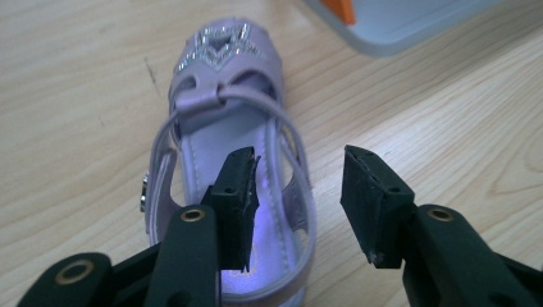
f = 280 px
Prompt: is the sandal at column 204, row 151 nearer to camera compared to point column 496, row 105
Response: Yes.

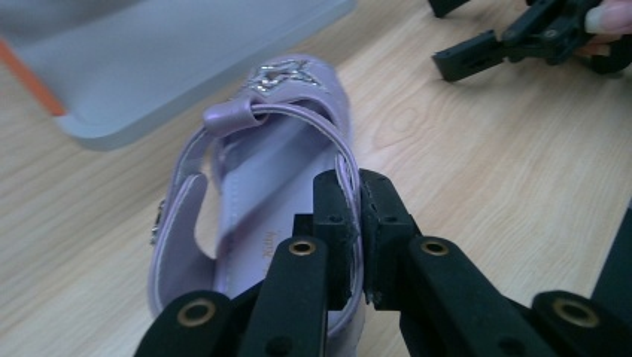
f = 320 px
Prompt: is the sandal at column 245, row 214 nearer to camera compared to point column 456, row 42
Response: Yes.

